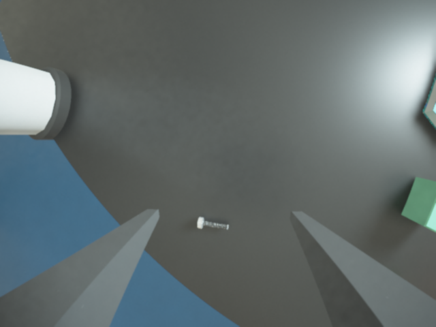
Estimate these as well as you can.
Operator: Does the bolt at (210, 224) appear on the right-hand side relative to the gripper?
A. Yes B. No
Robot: B. No
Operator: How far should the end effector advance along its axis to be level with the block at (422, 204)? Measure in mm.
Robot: 18 millimetres
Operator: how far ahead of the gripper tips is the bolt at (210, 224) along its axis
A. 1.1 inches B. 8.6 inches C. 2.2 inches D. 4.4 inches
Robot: C. 2.2 inches
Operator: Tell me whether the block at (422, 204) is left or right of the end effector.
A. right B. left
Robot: A. right
